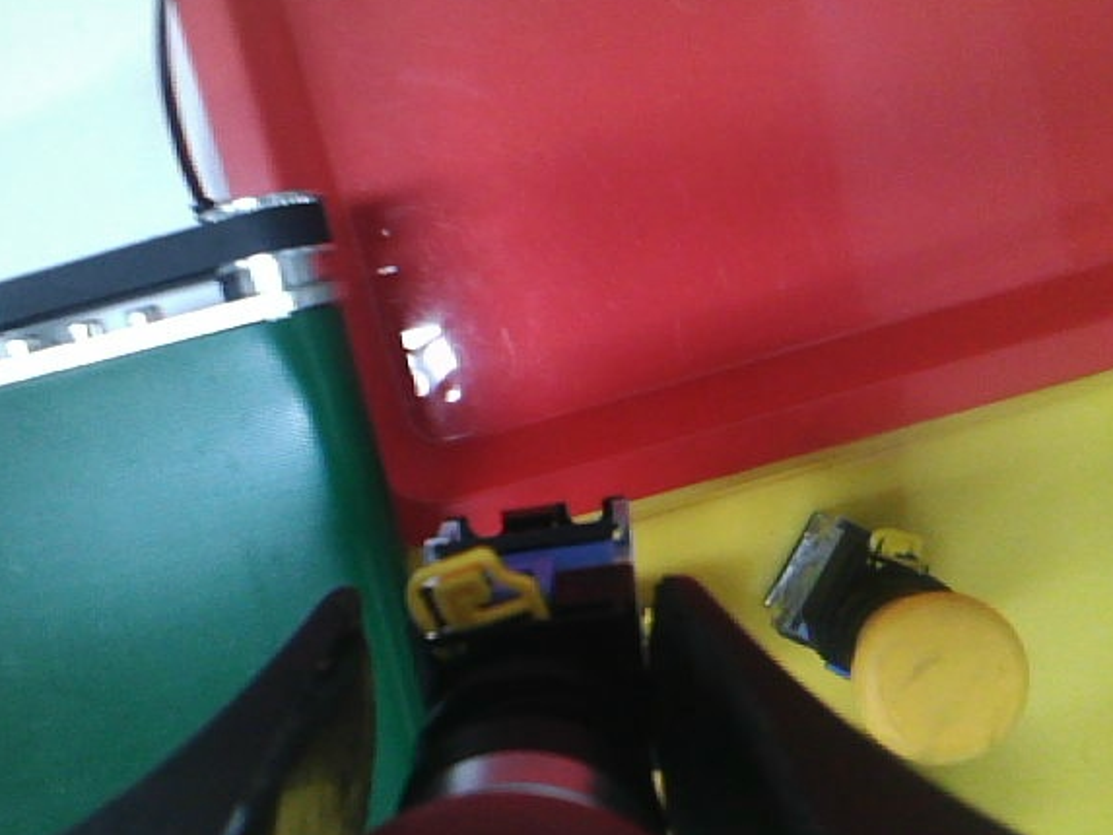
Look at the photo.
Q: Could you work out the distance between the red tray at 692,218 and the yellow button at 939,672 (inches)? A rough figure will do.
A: Roughly 5 in.
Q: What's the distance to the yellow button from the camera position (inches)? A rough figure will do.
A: About 8 in.
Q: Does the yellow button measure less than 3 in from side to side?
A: yes
